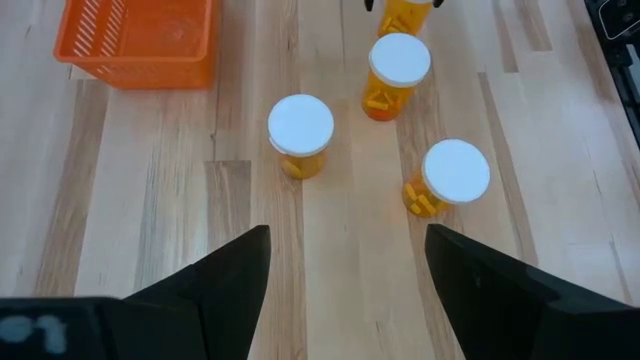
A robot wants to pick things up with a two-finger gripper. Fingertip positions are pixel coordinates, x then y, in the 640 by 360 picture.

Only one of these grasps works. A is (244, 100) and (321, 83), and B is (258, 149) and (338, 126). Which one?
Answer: B

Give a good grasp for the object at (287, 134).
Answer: [[258, 143], [343, 141]]

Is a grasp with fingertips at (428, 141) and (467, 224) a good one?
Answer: Yes

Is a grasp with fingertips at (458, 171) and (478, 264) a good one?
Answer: No

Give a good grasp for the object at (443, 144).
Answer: [[410, 150], [469, 220]]

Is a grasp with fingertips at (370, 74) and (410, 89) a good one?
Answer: No

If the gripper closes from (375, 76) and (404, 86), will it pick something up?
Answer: No

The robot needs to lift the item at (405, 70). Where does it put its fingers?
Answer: [[352, 67], [427, 96]]

